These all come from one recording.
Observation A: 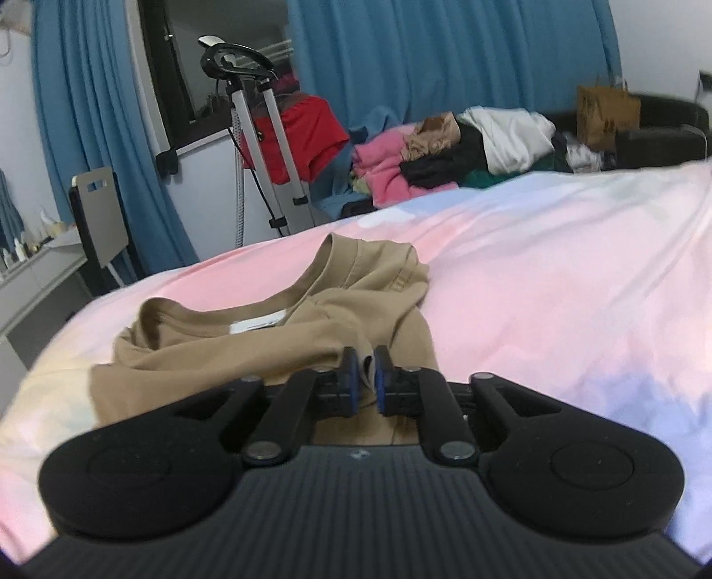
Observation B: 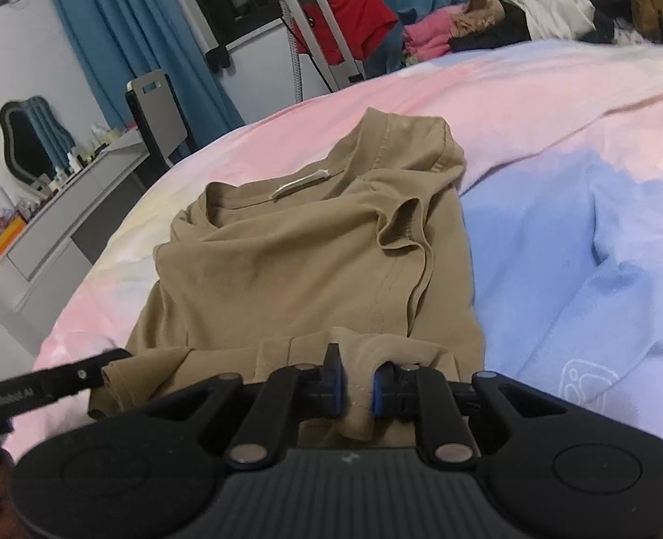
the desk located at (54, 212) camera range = 1.0 m
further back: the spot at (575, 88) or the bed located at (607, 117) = The spot at (575, 88)
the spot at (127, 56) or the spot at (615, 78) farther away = The spot at (127, 56)
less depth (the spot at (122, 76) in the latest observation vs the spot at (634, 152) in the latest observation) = The spot at (634, 152) in the latest observation
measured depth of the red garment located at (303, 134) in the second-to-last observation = 1.0 m
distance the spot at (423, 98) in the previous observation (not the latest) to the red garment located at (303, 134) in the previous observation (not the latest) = 0.6 m
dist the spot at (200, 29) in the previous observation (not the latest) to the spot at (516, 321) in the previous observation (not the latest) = 1.9 m
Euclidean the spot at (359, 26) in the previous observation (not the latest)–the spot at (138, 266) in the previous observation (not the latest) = 1.4 m
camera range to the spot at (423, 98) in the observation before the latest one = 1.3 m
